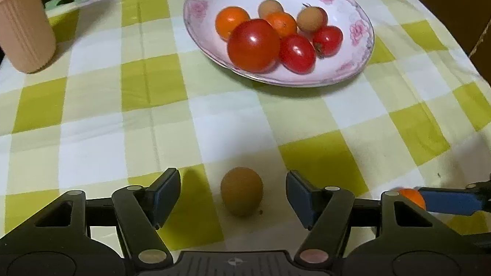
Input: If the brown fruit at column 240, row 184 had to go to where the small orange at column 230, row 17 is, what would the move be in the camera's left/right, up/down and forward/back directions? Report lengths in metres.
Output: left: 0.007, up: 0.123 and forward: 0.064
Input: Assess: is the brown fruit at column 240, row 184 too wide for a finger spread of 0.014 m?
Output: Yes.
